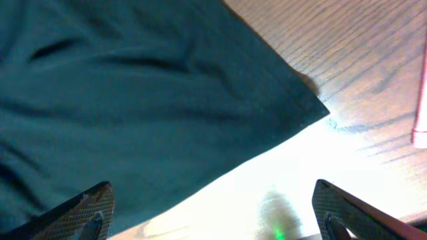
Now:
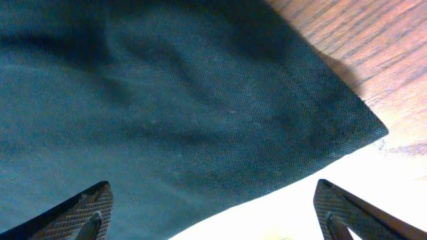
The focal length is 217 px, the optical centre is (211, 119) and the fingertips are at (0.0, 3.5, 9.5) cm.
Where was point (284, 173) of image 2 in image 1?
[276, 136]
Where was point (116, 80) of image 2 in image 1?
[186, 83]
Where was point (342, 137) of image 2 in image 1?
[306, 115]
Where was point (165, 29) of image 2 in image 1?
[216, 58]
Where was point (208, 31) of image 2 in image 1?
[237, 58]
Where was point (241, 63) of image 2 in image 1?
[254, 75]
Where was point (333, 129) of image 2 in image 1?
[302, 111]
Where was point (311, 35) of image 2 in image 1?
[290, 61]
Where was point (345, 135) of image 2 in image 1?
[308, 114]
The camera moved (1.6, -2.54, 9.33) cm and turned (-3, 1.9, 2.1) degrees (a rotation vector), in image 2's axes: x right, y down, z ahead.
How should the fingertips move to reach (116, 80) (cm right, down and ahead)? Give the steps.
Same point in image 1: (186, 83)
Lens distortion: small
Without the rotation = (186, 83) rotated by (3, -1.9, -2.1) degrees = (177, 72)
Disparity in x = 177 - 116 = 61 px
Pixels from centre = 177 - 211 = -34 px
Depth = (focal length * move right - pixels from centre * move ahead) / disparity = (217 * 1.6 - (-34) * 9.33) / 61 = (347.2 - (-317.22)) / 61 = 664.42 / 61 = 10.9 cm
Right of the camera = (x - centre x) * depth / focal length = (116 - 211) * 10.9 / 217 = -4.8 cm
Down from the camera = (y - centre y) * depth / focal length = (80 - 119) * 10.9 / 217 = -2.0 cm
From the fingertips = (right, down, depth) - fingertips = (-4.8, -2.0, 10.9) - (0.0, 3.5, 9.5) = (-4.8, -5.5, 1.4) cm
Between the fingers? no
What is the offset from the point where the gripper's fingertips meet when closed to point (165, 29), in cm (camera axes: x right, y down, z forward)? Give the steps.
Same point in image 1: (216, 58)
Lens distortion: small
Without the rotation = (216, 58) rotated by (3, -1.9, -2.1) degrees = (206, 46)
Disparity in x = 206 - 165 = 41 px
Pixels from centre = 206 - 211 = -5 px
Depth = (focal length * move right - pixels from centre * move ahead) / disparity = (217 * 1.6 - (-5) * 9.33) / 41 = (347.2 - (-46.65)) / 41 = 393.85 / 41 = 9.6 cm
Right of the camera = (x - centre x) * depth / focal length = (165 - 211) * 9.6 / 217 = -2.0 cm
Down from the camera = (y - centre y) * depth / focal length = (29 - 119) * 9.6 / 217 = -4.0 cm
From the fingertips = (right, down, depth) - fingertips = (-2.0, -4.0, 9.6) - (0.0, 3.5, 9.5) = (-2.0, -7.5, 0.1) cm
Between the fingers? no
